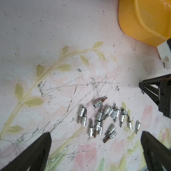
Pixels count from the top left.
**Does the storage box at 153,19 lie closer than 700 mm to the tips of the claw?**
Yes

